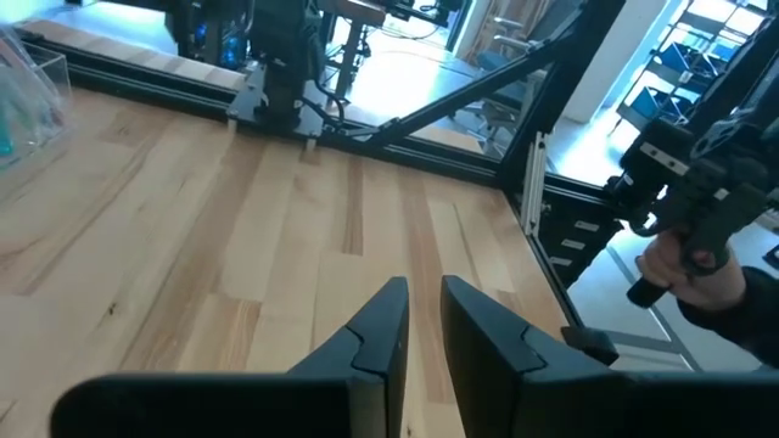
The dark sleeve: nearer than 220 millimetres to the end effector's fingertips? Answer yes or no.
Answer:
no
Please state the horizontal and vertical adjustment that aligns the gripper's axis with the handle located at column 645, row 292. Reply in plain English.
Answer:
In the gripper frame, pointing the fingers straight at the handle located at column 645, row 292 calls for a shift of 244 millimetres right and 145 millimetres down.
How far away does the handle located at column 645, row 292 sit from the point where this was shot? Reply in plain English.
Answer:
The distance from the camera to the handle located at column 645, row 292 is 394 millimetres.
